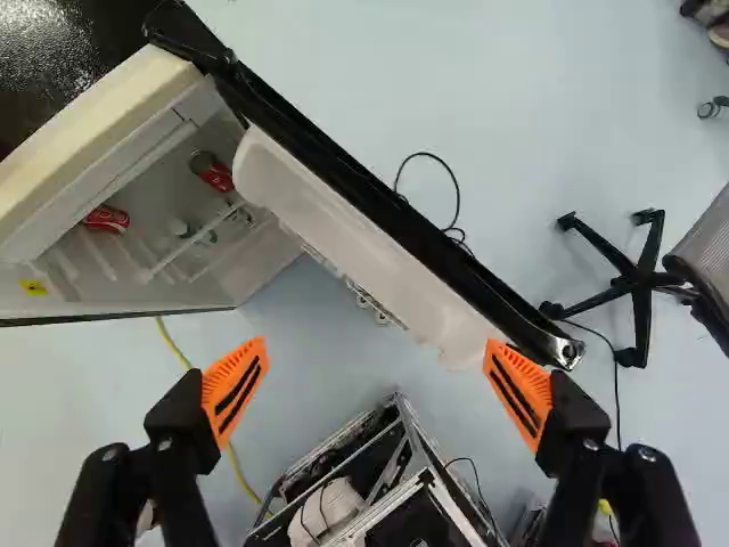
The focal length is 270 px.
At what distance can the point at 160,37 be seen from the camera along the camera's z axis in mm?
257

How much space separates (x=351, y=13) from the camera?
1134 millimetres

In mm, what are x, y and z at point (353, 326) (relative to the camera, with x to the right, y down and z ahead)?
(-83, 157, 1054)

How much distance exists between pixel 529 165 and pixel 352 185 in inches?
45.49

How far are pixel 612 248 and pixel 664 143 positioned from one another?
69.4 cm

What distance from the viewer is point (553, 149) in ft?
3.716

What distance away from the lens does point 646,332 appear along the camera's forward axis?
38.06 inches

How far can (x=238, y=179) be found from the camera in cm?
33.4

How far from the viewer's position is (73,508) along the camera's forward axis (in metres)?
0.082

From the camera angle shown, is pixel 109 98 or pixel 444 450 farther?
pixel 444 450

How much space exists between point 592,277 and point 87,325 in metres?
1.996

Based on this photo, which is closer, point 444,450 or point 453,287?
point 453,287

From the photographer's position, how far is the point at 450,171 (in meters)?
1.110

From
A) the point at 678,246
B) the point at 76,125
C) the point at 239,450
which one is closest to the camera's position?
the point at 76,125

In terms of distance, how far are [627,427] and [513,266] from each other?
817 mm

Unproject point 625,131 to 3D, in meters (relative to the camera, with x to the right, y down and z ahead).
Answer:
(1.092, -0.673, 1.151)

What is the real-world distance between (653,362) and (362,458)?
1.264 meters

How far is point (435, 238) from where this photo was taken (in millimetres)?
270

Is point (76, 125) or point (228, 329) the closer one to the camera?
point (76, 125)

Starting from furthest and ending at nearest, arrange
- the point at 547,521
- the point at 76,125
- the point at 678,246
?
1. the point at 678,246
2. the point at 76,125
3. the point at 547,521

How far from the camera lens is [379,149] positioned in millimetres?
1103

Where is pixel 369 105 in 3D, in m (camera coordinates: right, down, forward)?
(-0.022, -0.743, 1.113)

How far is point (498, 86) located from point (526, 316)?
1287mm
